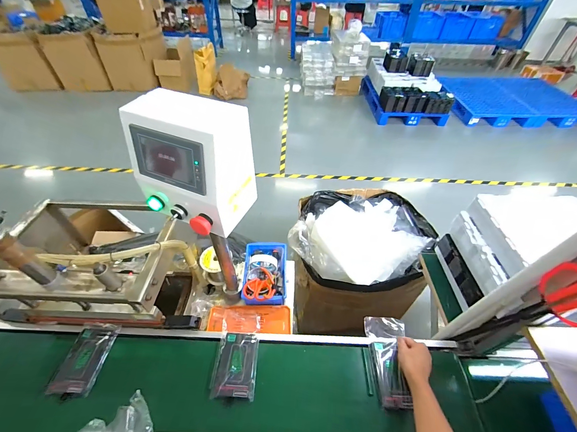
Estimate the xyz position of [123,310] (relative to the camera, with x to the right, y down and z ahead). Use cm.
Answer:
(-39.8, 22.8, 63.1)

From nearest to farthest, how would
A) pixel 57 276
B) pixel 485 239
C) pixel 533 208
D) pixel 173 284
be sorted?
1. pixel 57 276
2. pixel 533 208
3. pixel 485 239
4. pixel 173 284

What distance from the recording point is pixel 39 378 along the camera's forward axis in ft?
2.44

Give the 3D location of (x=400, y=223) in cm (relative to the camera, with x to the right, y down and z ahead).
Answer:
(53.0, 3.8, 123.9)

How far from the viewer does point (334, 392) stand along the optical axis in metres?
0.62

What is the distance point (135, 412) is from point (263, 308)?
0.47m

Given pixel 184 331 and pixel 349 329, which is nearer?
pixel 184 331

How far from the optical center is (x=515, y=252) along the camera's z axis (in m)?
0.61

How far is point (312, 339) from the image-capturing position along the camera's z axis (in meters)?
0.69

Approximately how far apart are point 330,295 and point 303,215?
0.39 m

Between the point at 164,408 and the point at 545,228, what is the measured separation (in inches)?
36.80

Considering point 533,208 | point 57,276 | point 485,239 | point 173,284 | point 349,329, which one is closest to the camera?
point 57,276

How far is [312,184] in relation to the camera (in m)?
2.21

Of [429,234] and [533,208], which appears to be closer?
[533,208]

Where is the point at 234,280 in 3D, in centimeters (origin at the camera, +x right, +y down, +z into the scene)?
(-15.9, 19.2, 77.5)

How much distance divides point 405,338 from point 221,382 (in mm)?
442

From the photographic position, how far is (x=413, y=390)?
1.669ft

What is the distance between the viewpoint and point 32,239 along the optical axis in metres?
0.66

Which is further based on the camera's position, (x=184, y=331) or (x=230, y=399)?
(x=184, y=331)

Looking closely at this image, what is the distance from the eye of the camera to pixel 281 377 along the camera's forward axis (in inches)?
26.58

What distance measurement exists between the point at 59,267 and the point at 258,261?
1.555 ft

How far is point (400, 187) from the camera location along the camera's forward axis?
218.3 centimetres

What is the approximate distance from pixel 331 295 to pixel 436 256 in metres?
0.49
